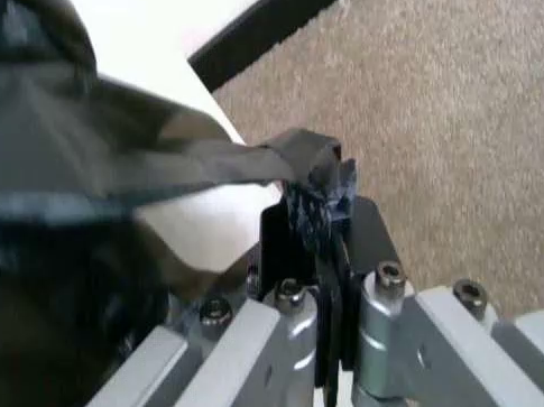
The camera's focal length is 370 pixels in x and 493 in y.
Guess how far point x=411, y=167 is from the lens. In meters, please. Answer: 0.306 m
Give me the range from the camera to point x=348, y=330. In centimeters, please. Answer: 10.0 cm
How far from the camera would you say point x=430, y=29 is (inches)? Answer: 13.0 in
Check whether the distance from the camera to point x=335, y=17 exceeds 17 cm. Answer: yes
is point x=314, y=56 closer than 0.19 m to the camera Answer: no
